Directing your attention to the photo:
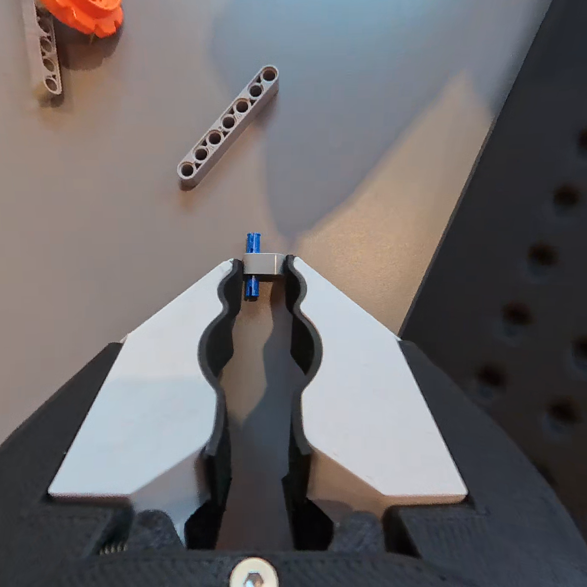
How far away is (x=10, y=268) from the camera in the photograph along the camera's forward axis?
0.151 m

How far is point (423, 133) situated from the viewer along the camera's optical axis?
0.164 meters

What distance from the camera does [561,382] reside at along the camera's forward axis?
0.133 meters

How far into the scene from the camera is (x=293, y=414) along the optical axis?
0.078 meters

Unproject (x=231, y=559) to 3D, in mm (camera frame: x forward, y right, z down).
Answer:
(52, -8, 34)

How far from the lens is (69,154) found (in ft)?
0.516

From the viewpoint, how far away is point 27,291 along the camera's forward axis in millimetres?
150

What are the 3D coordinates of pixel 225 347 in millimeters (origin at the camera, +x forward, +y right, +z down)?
(108, -19, 15)

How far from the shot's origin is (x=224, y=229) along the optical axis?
0.513ft

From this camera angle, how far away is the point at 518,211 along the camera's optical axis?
0.140 meters

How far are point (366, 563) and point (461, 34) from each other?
0.188 metres

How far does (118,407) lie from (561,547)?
75mm

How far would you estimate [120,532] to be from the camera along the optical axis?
2.35 inches

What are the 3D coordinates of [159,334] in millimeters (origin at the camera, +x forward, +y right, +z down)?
(96, -33, 10)
